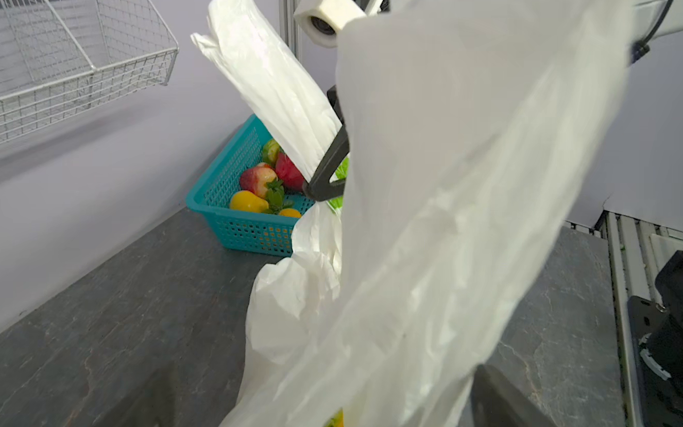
Of the spot at pixel (51, 400) and the spot at pixel (603, 273), nearest the camera position is the spot at pixel (51, 400).
The spot at pixel (73, 341) and the spot at pixel (51, 400) are 7.2 cm apart.
The z-distance from the camera to the spot at pixel (645, 167) is 66.2 cm.
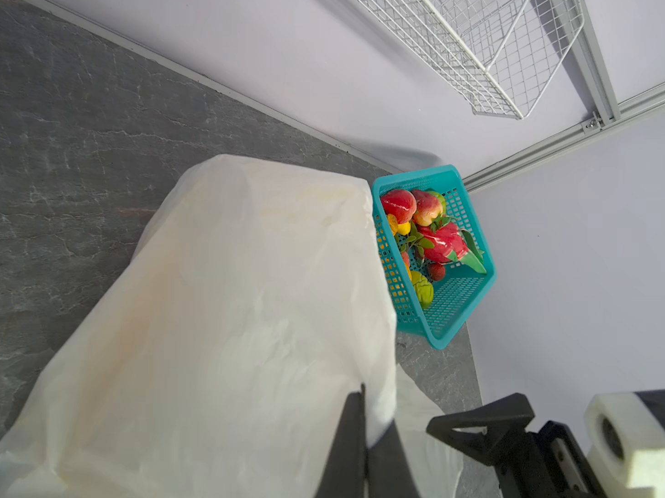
Of the spot at pixel (60, 479) and the spot at pixel (526, 133), nearest the camera position is the spot at pixel (60, 479).
The spot at pixel (3, 457) and the spot at pixel (60, 479) are 4.0 cm apart.
The z-distance from the camera to the spot at pixel (637, 85) is 53.7 cm.
